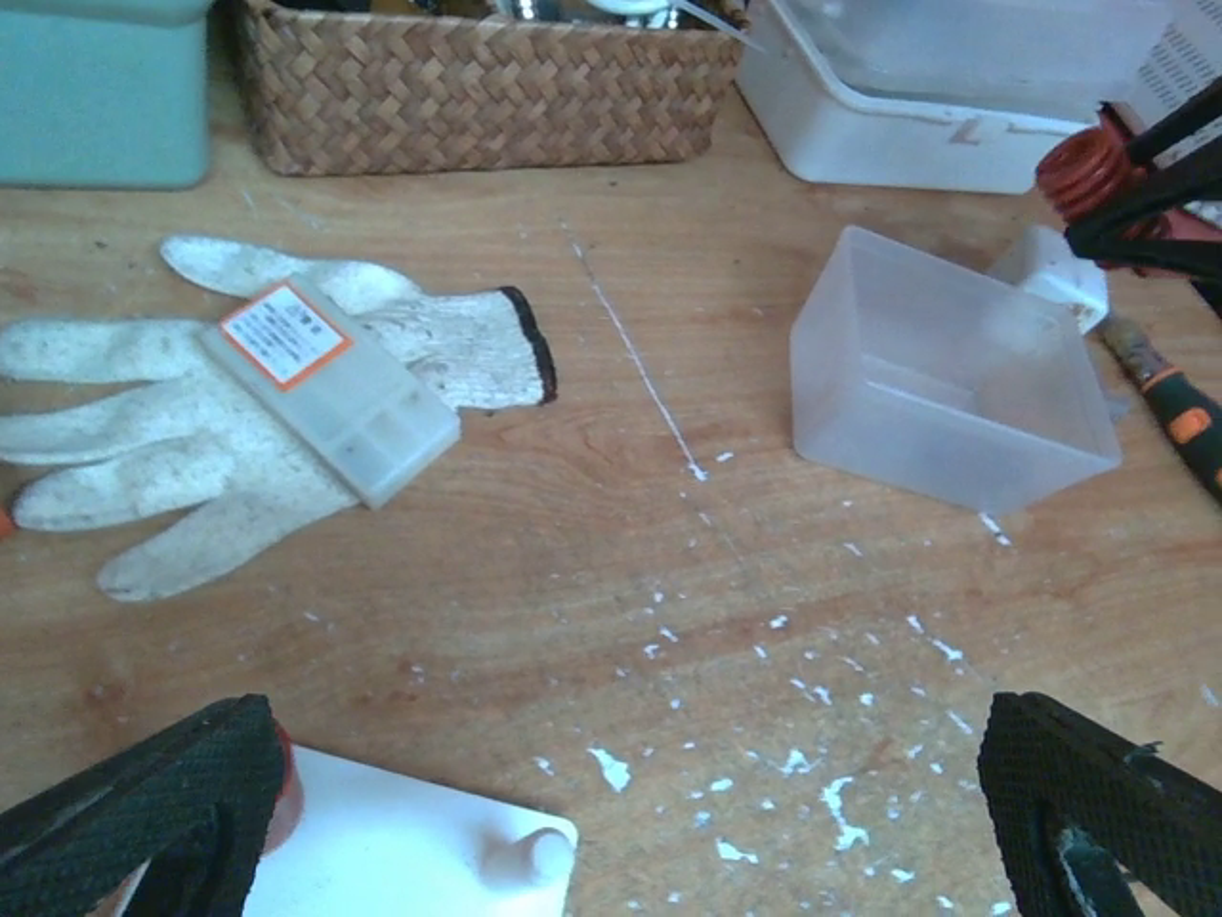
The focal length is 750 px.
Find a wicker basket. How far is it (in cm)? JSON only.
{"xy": [350, 94], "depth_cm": 34.1}
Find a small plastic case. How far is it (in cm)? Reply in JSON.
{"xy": [291, 344], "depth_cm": 29.3}
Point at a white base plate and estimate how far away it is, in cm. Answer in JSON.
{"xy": [384, 845], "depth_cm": 22.5}
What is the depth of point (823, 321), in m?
0.373
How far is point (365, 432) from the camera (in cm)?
28.4
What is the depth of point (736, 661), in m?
0.311
